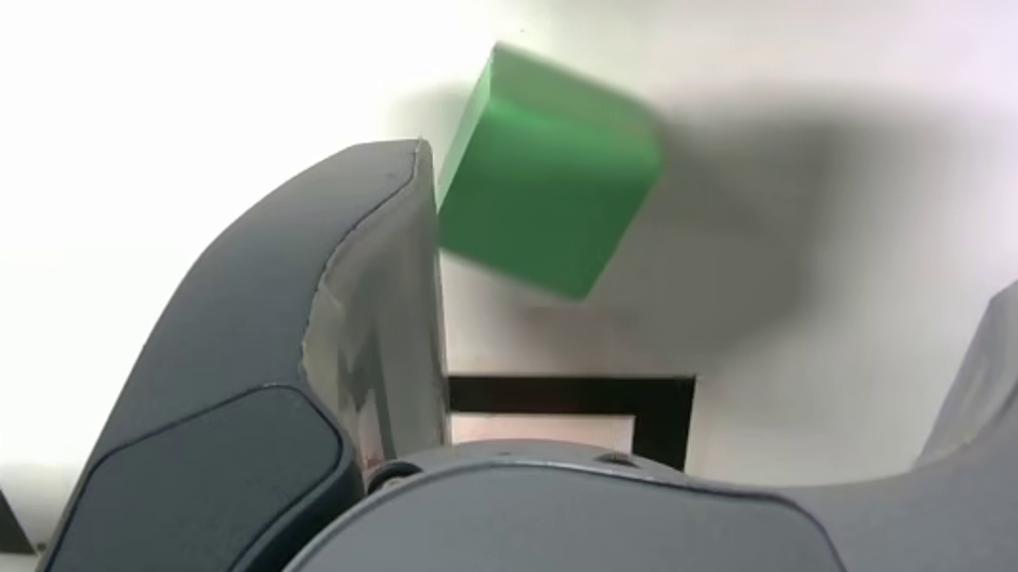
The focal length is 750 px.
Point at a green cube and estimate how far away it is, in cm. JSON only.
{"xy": [548, 170], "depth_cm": 15.8}
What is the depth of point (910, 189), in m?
0.193
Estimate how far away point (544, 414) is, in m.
0.247
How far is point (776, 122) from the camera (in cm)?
18.8
